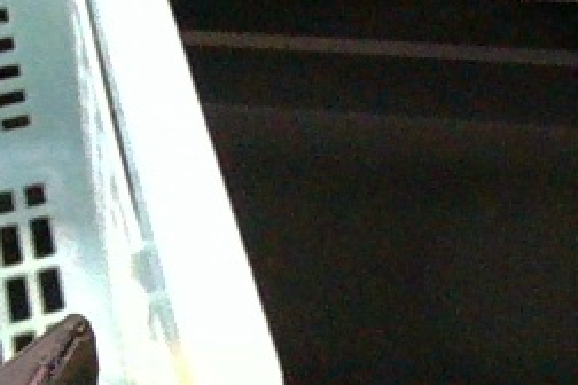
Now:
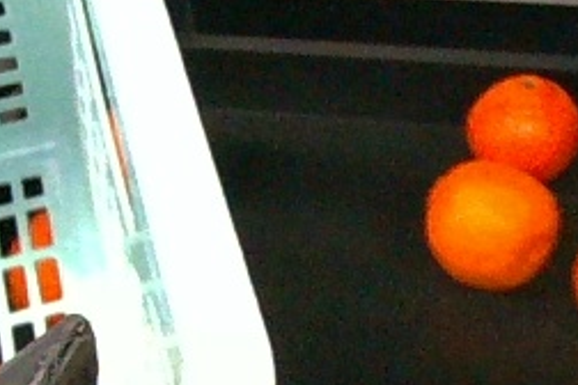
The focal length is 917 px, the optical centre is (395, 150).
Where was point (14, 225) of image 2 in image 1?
[17, 234]
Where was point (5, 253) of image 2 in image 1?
[7, 262]
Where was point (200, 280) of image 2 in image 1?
[208, 294]
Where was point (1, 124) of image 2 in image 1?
[3, 132]
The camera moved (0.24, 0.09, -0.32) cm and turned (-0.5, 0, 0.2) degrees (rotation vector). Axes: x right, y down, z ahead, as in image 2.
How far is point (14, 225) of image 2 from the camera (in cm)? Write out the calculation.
In image 1: (17, 234)
Lens distortion: small
Corrected for the turn = (17, 234) rotated by (0.5, 0, -0.2) degrees = (18, 227)
Shift in x = 18 − 14 = 4 px, too small to triangulate
Depth ≈ 41.2 cm
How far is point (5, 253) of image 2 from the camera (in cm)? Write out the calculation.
In image 1: (7, 262)
Lens distortion: small
Corrected for the turn = (7, 262) rotated by (0.5, 0, -0.2) degrees = (8, 255)
Shift in x = 8 − 5 = 3 px, too small to triangulate
Depth ≈ 40.6 cm
